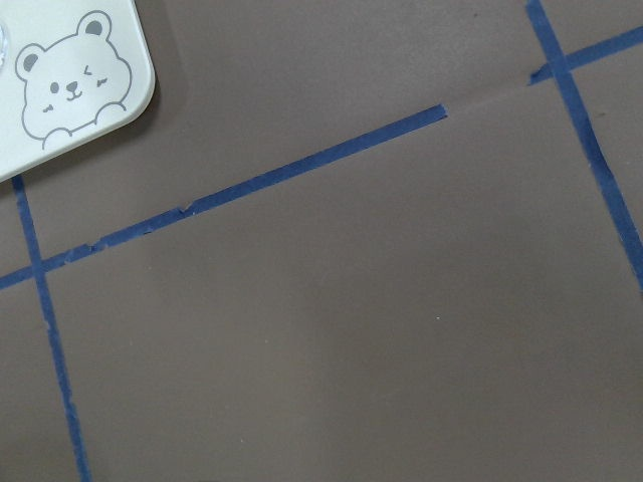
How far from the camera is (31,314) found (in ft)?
1.19

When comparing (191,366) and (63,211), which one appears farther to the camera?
(63,211)

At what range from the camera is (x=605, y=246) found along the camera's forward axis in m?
0.27

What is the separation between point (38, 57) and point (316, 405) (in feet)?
1.15

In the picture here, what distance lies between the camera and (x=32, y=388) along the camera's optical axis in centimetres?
35.6

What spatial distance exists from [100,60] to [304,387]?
0.956 ft

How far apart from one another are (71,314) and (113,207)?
0.288 ft

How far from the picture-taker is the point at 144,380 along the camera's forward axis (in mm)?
336

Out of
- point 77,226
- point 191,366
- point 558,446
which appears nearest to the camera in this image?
point 558,446

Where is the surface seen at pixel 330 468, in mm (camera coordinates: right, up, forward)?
(5, -149, 301)

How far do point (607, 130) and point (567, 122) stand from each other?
0.02 metres

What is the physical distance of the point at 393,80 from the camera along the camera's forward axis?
31.0cm

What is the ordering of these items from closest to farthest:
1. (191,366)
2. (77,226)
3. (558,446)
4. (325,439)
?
(558,446), (325,439), (191,366), (77,226)

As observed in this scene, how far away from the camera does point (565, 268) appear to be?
0.913ft

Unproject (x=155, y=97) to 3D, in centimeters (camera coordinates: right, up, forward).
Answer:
(-12.6, 10.7, 35.0)

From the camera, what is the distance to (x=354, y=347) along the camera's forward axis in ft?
1.00

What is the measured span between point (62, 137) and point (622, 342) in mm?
413

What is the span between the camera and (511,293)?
0.932 ft

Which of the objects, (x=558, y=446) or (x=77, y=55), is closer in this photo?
(x=558, y=446)

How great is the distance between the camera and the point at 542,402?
276mm

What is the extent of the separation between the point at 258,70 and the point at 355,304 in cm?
17.9

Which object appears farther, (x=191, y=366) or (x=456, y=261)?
(x=191, y=366)

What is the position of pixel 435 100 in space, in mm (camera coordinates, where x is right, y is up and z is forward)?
(73, 90, 303)
